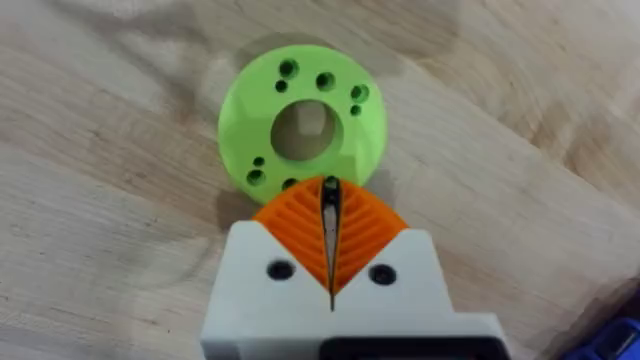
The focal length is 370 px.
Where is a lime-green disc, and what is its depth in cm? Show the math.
Location: (299, 74)
Opposite edges: (218, 135), (383, 105)
Size in pixels = √((383 - 218)² + (135 - 105)²) = 168 px
True size ≈ 9.1 cm
Distance = focal length × true size / size in pixels = 370 × 9.1 / 168 = 20.0 cm
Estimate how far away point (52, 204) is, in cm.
19.2
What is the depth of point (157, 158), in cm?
19.7
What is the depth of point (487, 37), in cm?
21.9
